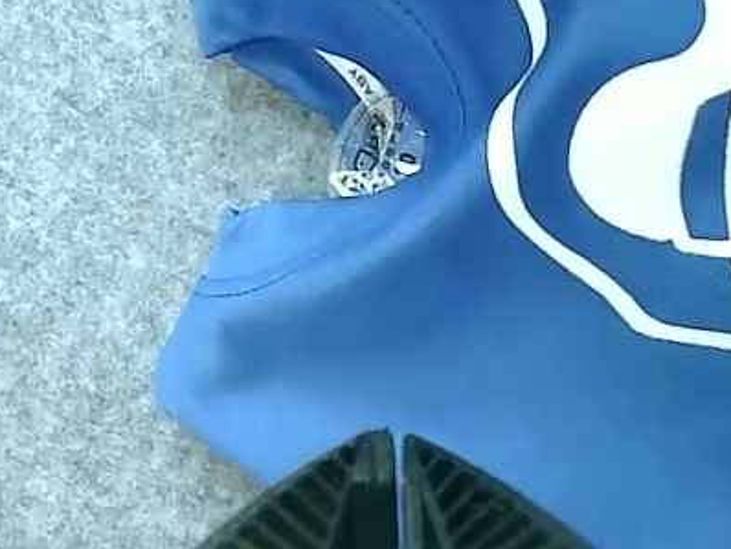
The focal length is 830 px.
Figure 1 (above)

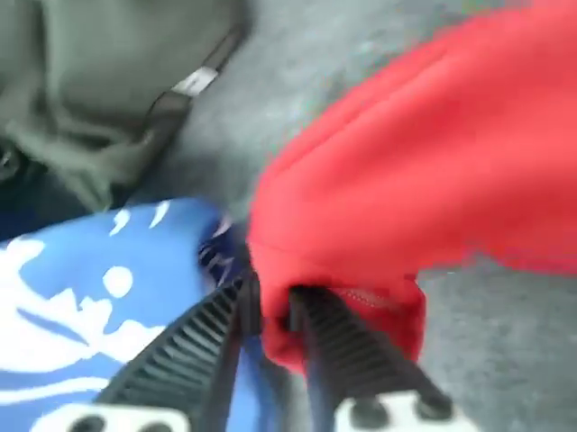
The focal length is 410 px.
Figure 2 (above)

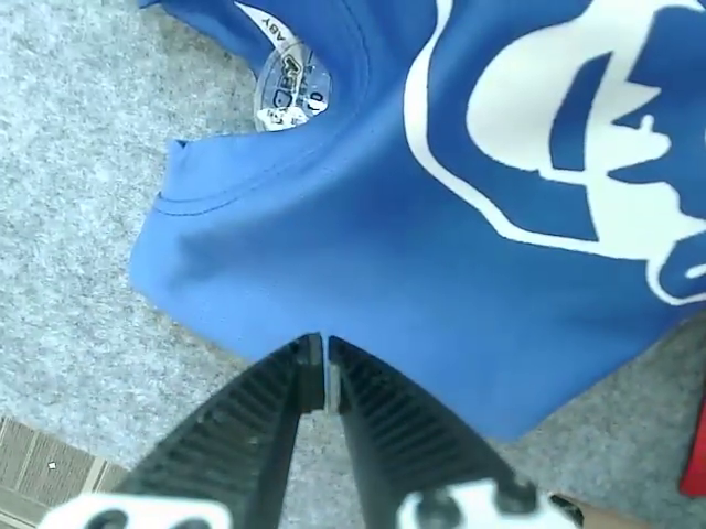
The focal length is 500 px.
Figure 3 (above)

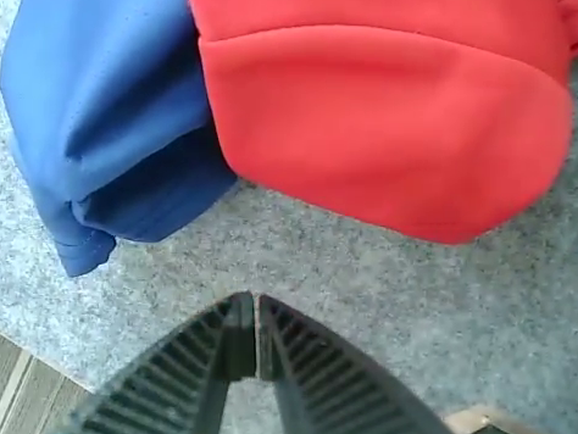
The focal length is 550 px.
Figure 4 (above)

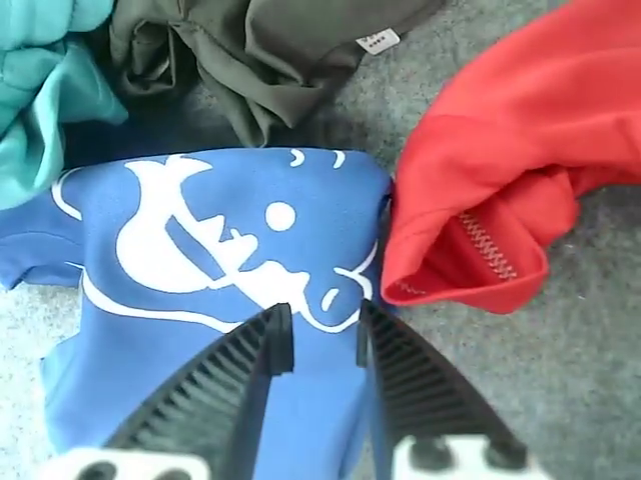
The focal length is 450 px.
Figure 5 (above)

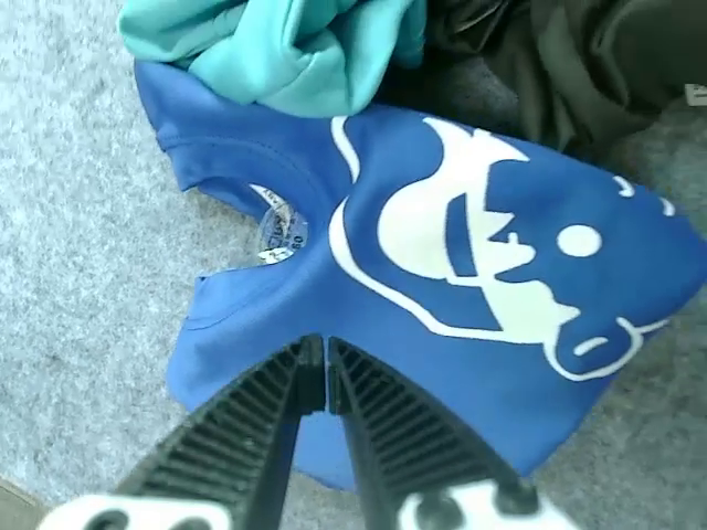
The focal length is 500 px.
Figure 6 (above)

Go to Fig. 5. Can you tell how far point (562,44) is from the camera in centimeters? Roughly 15.0 centimetres.
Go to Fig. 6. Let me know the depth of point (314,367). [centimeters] Its depth is about 12.0 centimetres.
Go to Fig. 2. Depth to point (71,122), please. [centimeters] Depth: 15.9 centimetres.
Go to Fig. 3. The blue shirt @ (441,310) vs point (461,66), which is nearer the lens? point (461,66)
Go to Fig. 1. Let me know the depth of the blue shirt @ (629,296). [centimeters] It's 17.3 centimetres away.
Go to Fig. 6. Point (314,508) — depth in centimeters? It's roughly 24.2 centimetres from the lens.
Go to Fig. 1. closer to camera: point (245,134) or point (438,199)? Point (438,199) is nearer the lens.
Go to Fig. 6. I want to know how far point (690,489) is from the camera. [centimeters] The depth is 20.6 centimetres.
